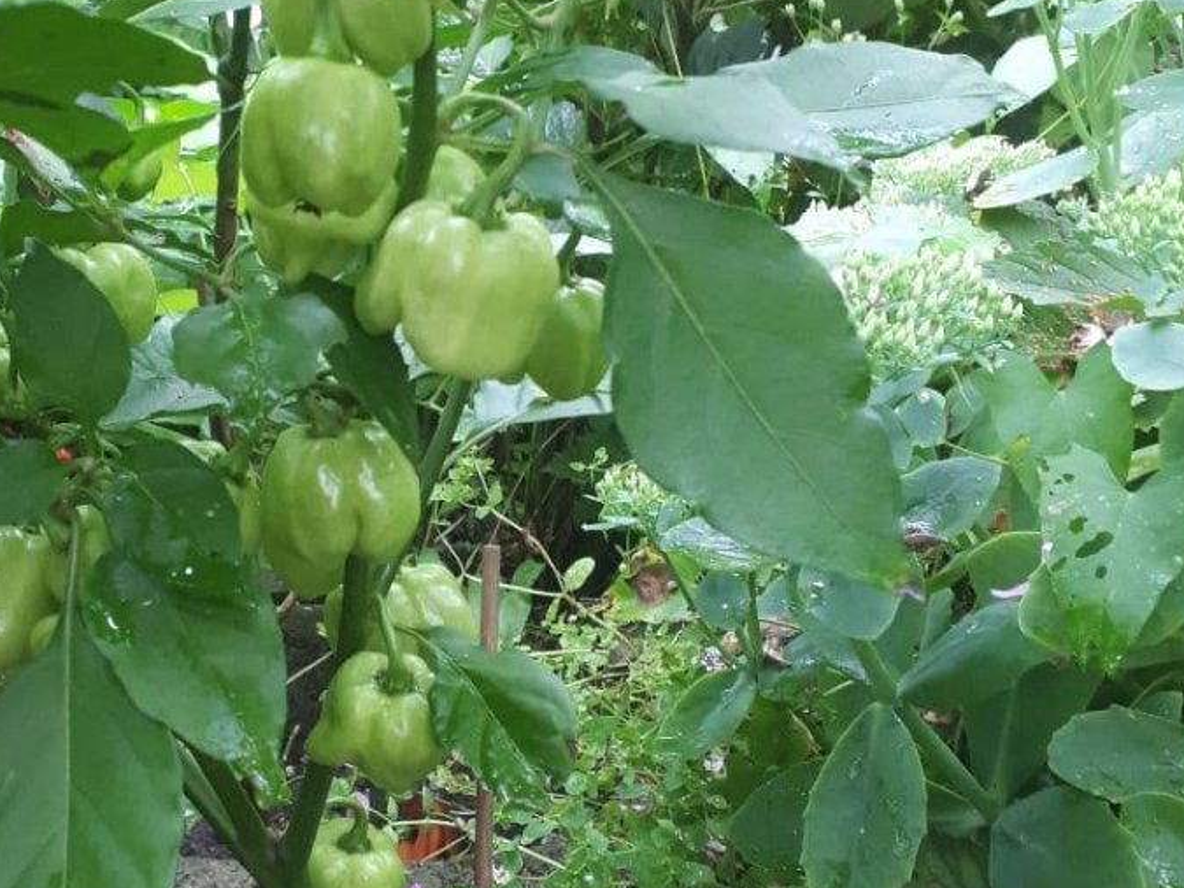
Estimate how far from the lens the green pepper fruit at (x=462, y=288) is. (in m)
0.439 m
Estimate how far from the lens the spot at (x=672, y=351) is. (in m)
0.443 m
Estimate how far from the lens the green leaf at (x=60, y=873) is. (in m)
0.447 m
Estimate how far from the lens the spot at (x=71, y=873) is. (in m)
0.447 m
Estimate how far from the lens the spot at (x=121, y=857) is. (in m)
0.446 m
